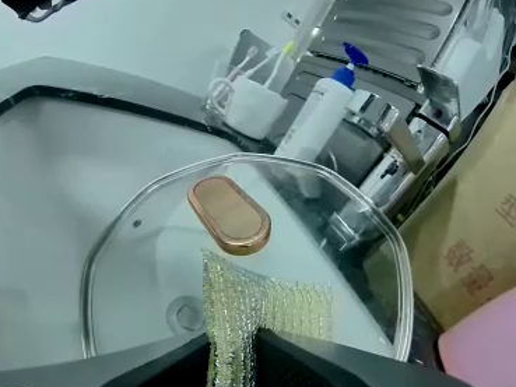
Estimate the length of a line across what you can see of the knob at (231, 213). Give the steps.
Actual span: about 3.6 cm
Edge pixels: (208, 230), (252, 198)
Span in pixels = sqrt((252 - 208)^2 + (230 - 198)^2) = 54 px
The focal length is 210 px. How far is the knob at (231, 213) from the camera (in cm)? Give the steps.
Depth = focal length * actual span / span in pixels = 210 * 3.6 / 54 = 14.0 cm
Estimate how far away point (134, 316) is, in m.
0.200
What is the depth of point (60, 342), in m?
0.128
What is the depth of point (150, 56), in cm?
143.7
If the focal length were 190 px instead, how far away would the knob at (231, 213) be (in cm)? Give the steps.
Depth = focal length * actual span / span in pixels = 190 * 3.6 / 54 = 12.7 cm
